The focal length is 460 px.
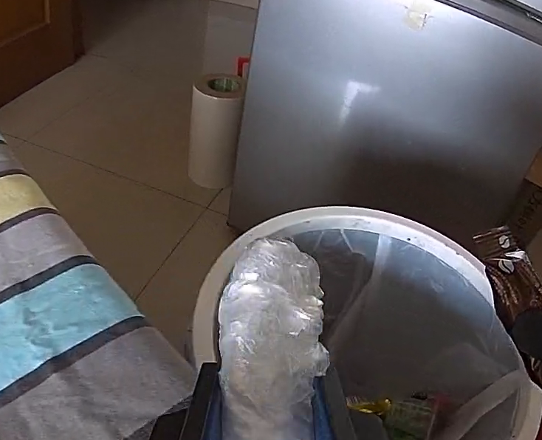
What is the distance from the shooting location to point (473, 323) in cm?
33.8

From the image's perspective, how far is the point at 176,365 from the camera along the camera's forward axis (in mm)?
198

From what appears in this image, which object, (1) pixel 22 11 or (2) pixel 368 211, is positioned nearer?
(2) pixel 368 211

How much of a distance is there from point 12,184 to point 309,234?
22.2 cm

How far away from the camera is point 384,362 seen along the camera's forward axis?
0.401 metres

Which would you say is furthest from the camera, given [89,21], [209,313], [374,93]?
[89,21]

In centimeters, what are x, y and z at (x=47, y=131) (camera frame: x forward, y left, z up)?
(118.7, 64.4, 26.6)

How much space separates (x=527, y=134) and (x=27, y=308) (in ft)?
2.154

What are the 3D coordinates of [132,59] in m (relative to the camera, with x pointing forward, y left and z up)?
(1.619, 0.530, 0.626)

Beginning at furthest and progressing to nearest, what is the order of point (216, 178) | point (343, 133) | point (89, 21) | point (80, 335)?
point (89, 21), point (216, 178), point (343, 133), point (80, 335)

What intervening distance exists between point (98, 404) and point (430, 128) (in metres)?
0.610

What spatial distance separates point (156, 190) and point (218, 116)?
0.805 feet

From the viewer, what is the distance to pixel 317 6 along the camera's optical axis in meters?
0.606

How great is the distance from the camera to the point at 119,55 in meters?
1.628

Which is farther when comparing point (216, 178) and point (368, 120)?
point (216, 178)

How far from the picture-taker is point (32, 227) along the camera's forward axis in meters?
0.242

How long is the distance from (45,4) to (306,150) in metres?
1.123

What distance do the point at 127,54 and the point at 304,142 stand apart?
1.216m

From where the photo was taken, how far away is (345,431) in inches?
3.36

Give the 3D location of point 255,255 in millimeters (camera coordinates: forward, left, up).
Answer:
(123, 4, -10)

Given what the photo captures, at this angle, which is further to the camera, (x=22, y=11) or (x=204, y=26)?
(x=204, y=26)

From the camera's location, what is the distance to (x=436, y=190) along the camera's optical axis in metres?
0.707

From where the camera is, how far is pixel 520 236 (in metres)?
1.050
